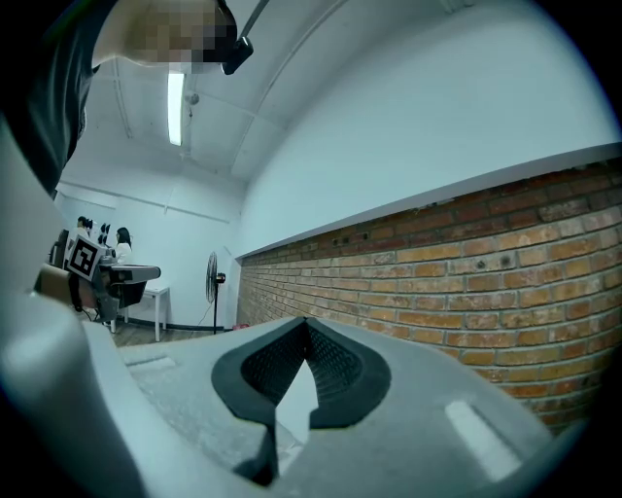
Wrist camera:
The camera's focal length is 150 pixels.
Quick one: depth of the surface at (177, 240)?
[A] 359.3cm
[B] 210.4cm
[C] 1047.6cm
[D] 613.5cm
B
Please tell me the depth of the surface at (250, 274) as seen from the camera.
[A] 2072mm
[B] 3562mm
A
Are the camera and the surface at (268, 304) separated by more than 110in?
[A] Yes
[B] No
B
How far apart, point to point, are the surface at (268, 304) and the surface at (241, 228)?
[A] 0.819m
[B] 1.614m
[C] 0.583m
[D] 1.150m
B
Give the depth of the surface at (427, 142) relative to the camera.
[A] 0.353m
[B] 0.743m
A
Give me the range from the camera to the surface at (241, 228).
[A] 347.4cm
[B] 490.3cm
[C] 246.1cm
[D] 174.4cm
C
